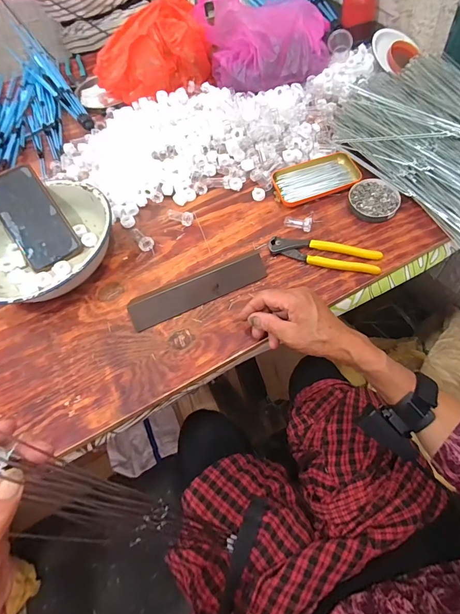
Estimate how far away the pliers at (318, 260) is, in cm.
52.5
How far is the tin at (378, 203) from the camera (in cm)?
57.7
